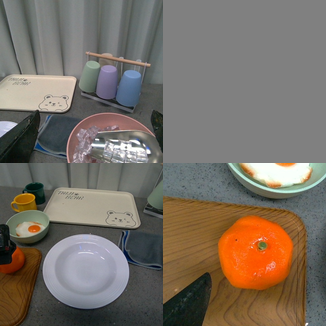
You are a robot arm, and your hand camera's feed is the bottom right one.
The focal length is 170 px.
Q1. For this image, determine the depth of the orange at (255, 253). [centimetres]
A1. The depth of the orange at (255, 253) is 14.1 centimetres.

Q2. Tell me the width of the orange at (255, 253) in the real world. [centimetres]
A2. For the orange at (255, 253), the width is 6.6 centimetres.

